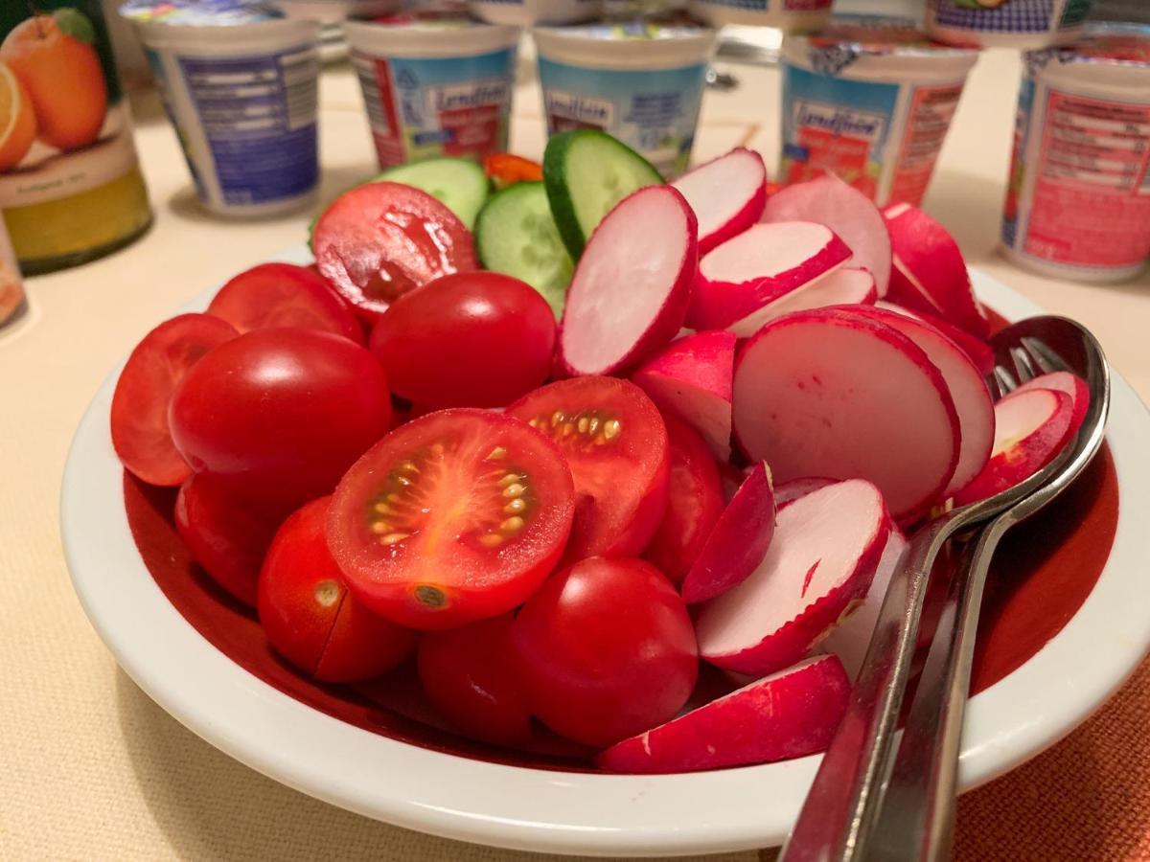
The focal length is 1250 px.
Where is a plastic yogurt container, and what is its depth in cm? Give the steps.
Pixel: (869, 105)
Edges: (782, 159), (966, 48)
Span in the image = √((966 - 782)² + (159 - 48)²) = 215 px
True span ≈ 5.8 cm
Depth = focal length × true span / span in the image = 1250 × 5.8 / 215 = 33.7 cm
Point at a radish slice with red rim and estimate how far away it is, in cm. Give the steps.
Pixel: (798, 580)
Edges: (720, 666), (879, 493)
Span in the image = √((879 - 720)² + (666 - 493)²) = 235 px
True span ≈ 3.3 cm
Depth = focal length × true span / span in the image = 1250 × 3.3 / 235 = 17.6 cm
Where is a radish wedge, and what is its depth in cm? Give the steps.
Pixel: (746, 724)
Edges: (603, 768), (849, 691)
Span in the image = √((849 - 603)² + (768 - 691)²) = 258 px
True span ≈ 3.4 cm
Depth = focal length × true span / span in the image = 1250 × 3.4 / 258 = 16.5 cm
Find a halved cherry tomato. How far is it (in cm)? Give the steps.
Pixel: (452, 518)
Edges: (339, 567), (564, 467)
Span in the image = √((564 - 339)² + (567 - 467)²) = 246 px
True span ≈ 3.4 cm
Depth = focal length × true span / span in the image = 1250 × 3.4 / 246 = 17.3 cm
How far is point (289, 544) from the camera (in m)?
0.186
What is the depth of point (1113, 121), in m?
0.301
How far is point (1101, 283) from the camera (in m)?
0.334
